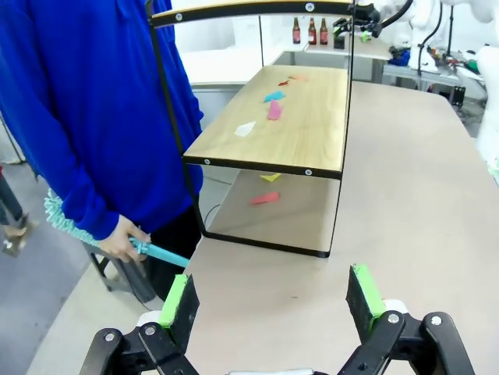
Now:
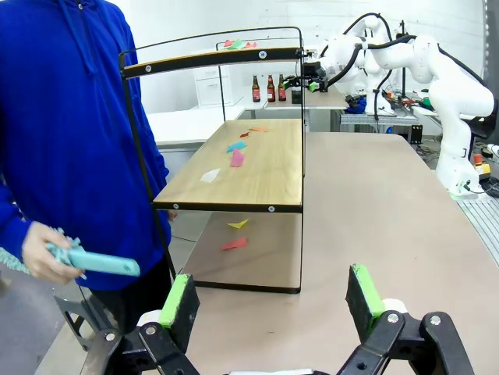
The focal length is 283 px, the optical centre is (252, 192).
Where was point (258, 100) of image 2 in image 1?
[298, 42]
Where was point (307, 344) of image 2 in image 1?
[329, 314]
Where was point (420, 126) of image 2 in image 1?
[463, 89]
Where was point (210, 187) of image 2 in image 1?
[245, 143]
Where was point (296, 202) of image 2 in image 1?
[335, 168]
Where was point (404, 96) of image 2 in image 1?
[449, 54]
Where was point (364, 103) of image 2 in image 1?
[408, 56]
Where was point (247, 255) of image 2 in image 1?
[278, 210]
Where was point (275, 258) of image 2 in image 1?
[306, 217]
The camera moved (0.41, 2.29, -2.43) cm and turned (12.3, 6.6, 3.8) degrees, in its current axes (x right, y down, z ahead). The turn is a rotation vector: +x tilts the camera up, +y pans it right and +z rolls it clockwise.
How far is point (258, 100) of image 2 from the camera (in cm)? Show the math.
In image 1: (298, 42)
Lens distortion: too large to triangulate
Depth: about 230.1 cm
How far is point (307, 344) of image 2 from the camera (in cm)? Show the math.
In image 1: (329, 314)
Lens distortion: too large to triangulate
Depth: about 33.3 cm
